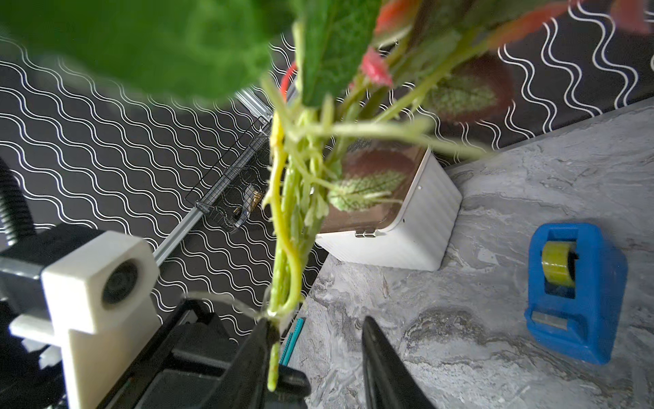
Question: whats the distance to the yellowish roll from the gripper fingers
Give it in centimeters.
Answer: 27.7 cm

